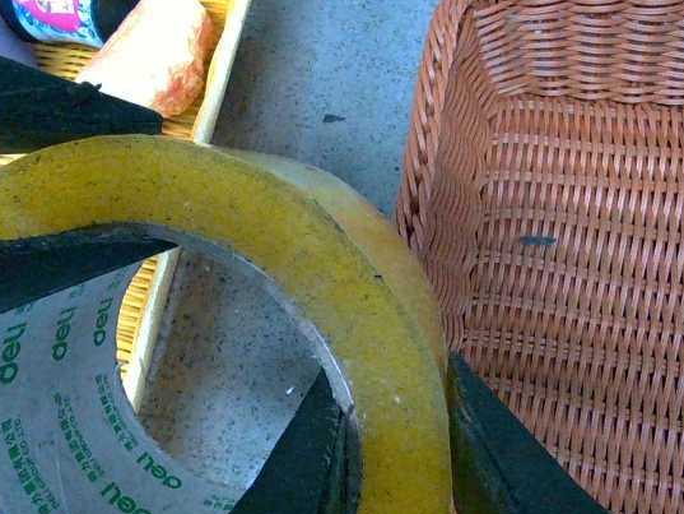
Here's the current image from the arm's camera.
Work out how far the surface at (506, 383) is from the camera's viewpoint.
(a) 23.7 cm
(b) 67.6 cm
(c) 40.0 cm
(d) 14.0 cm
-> (a)
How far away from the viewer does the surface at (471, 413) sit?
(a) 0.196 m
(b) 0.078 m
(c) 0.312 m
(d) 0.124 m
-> (b)
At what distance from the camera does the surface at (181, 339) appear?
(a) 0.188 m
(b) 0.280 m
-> (b)
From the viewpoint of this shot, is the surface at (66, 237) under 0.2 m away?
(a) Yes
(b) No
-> (a)
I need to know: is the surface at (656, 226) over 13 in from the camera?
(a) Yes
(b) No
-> (b)
